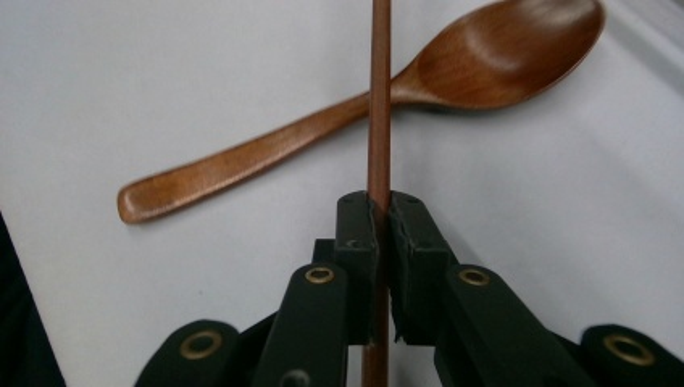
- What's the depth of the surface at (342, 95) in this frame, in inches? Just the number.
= 5.5
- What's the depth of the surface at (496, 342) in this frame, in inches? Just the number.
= 2.0
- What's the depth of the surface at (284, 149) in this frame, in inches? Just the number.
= 5.0
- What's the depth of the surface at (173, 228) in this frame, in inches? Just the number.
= 5.0
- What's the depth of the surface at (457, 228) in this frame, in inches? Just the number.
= 4.7
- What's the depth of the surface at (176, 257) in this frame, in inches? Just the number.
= 4.9
